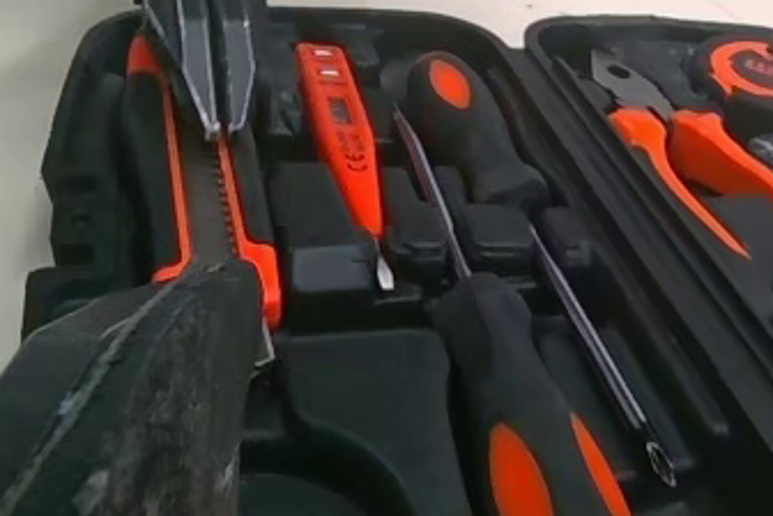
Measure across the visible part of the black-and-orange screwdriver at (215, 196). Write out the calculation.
Real size ≈ 3.0 cm
Edges: (142, 210), (260, 188)
Apparent size = √((260 − 142)² + (210 − 188)²) = 120 px
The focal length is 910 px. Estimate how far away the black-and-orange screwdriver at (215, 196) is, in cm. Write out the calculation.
Distance = focal length × real size / apparent size = 910 × 3.0 / 120 = 22.8 cm
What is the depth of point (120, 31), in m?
0.296
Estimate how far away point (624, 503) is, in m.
0.191
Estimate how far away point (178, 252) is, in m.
0.221
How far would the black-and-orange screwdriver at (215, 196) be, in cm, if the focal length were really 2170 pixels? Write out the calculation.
Distance = focal length × real size / apparent size = 2170 × 3.0 / 120 = 54.2 cm
